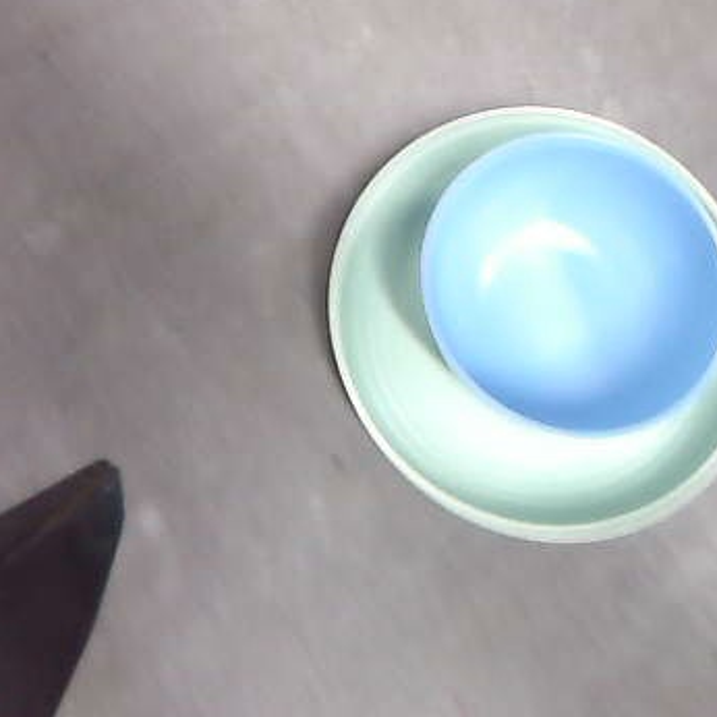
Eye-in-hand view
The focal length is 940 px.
In gripper-forward terms, how far away is the blue bowl located at (577, 278) from the tips (m)? Round it. Number only.
Answer: 0.32
Which way is the blue bowl located at (577, 278) from the fingertips, left or right, and how far (m)? Round it.
Answer: 0.05 right
